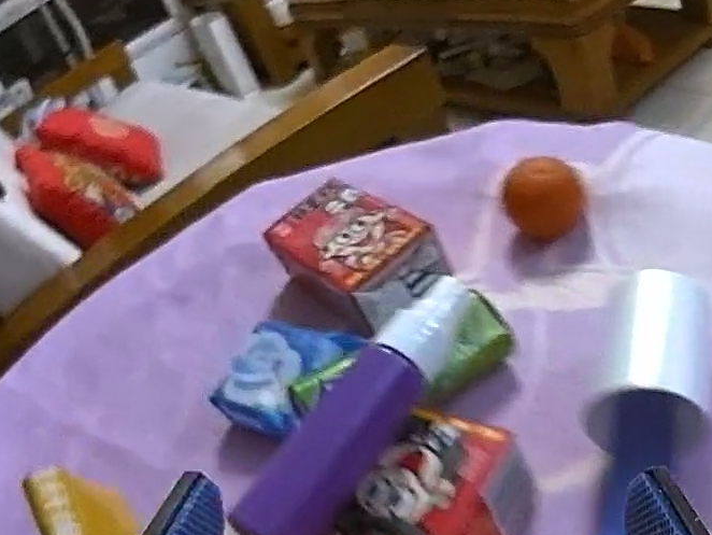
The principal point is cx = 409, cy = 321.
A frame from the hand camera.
Tell me the x, y and z of the orange ball as seen from the camera, in m, with x right, y down, z forward.
=> (0.055, -0.055, 0.284)
Determine the 3D coordinates of the green packet in the camera frame, defined as x right, y down, z forward, and express them in m.
=> (0.026, 0.007, 0.242)
